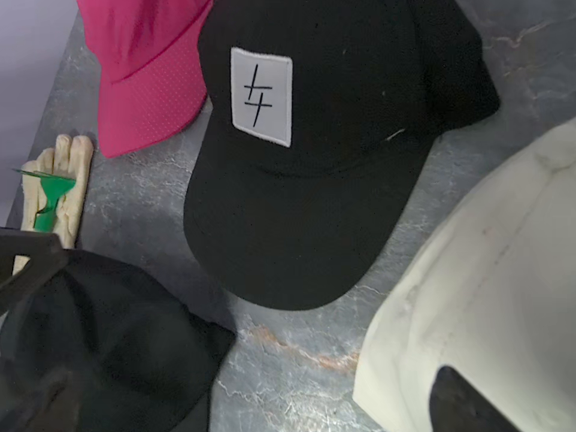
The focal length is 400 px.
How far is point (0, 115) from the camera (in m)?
0.557
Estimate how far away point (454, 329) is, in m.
0.136
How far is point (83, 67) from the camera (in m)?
0.502
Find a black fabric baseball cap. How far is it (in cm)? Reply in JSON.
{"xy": [339, 43], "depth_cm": 21.1}
